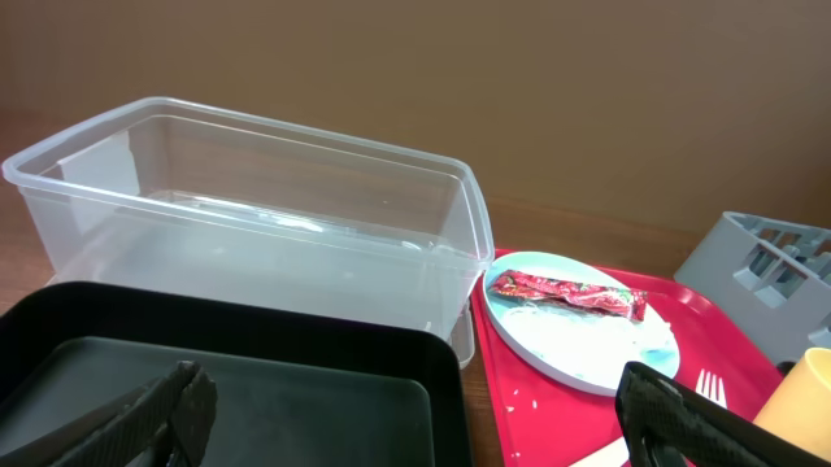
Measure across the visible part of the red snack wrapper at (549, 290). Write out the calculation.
Real span ≈ 13.6 cm
Opposite edges: (493, 281), (646, 307)
Apparent span = √((646 − 493)² + (307 − 281)²) = 155 px
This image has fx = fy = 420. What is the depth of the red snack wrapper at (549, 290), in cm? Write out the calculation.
Distance from the camera = focal length × real span / apparent span = 420 × 13.6 / 155 = 36.9 cm
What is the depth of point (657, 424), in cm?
7.9
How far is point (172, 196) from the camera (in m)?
0.428
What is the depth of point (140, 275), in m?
0.290
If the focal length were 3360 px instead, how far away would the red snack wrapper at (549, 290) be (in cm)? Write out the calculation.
Distance from the camera = focal length × real span / apparent span = 3360 × 13.6 / 155 = 294.8 cm
